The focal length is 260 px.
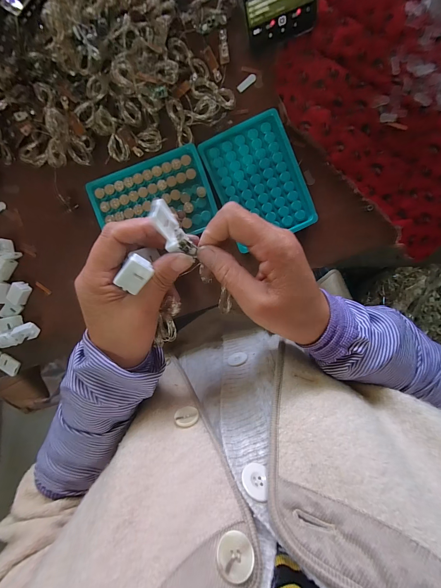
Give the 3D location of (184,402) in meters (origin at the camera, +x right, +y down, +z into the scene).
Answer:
(-0.036, 0.108, 0.263)

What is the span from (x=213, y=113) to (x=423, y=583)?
1.292 feet

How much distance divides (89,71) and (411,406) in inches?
17.51

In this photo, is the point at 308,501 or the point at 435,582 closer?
the point at 435,582

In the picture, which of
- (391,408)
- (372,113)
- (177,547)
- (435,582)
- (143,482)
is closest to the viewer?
(435,582)

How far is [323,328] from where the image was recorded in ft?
0.694

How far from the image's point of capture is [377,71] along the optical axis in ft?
0.948

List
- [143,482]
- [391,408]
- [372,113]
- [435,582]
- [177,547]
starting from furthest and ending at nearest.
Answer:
1. [372,113]
2. [391,408]
3. [143,482]
4. [177,547]
5. [435,582]

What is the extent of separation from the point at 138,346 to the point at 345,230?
0.874 ft

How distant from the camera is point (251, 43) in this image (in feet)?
0.946

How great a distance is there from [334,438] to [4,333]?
1.233ft

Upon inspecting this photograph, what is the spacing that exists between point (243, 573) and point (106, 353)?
16.7 cm

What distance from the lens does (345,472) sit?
176 millimetres

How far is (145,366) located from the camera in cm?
24.2

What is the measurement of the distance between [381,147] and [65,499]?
509 millimetres

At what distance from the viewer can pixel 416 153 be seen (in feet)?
0.972

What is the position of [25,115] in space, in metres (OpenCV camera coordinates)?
(-0.218, -0.199, 0.294)

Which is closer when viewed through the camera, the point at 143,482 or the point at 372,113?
the point at 143,482

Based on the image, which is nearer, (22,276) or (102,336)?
(102,336)

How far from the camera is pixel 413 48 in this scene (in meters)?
0.290

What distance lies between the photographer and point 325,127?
0.963 ft

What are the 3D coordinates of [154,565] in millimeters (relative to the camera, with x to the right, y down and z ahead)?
(-40, 164, 159)

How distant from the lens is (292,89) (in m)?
0.291
